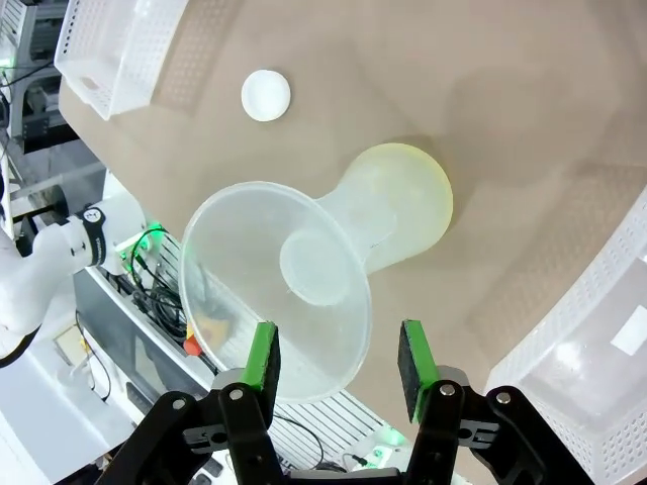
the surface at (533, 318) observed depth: 31.2 centimetres.
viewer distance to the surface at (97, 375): 105.0 centimetres.
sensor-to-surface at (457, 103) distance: 28.0 centimetres.
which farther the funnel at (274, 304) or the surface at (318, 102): The surface at (318, 102).
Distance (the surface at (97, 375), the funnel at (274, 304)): 121.6 centimetres.
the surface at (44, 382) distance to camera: 91.6 centimetres.
